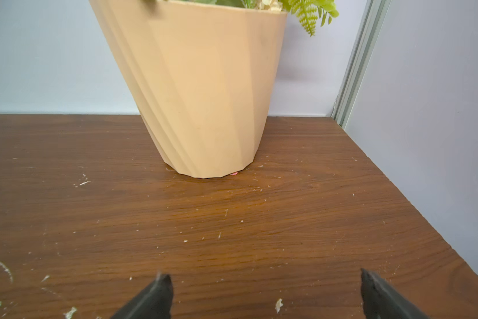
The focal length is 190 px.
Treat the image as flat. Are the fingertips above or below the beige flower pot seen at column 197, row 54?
below

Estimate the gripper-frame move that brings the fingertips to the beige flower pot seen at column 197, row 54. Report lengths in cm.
left: 6 cm / up: 10 cm / forward: 13 cm

